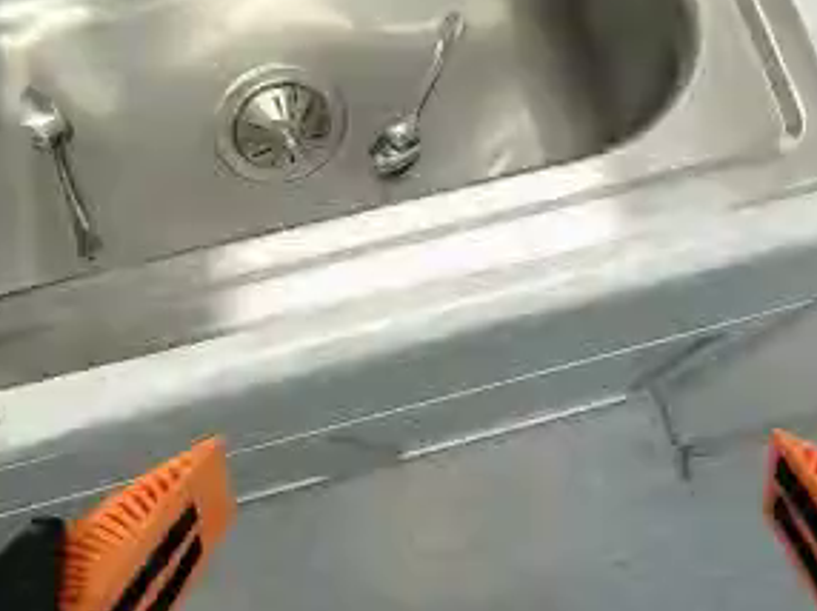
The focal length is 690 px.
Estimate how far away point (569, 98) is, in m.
0.55
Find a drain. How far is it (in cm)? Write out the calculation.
Position in the image: (278, 118)
Endpoints: (218, 124), (344, 124)
Apparent size = 344 - 218 = 126 px
True size ≈ 10.4 cm
Distance = focal length · true size / apparent size = 690 · 10.4 / 126 = 57.0 cm
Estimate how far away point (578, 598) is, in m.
1.08
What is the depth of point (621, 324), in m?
0.39
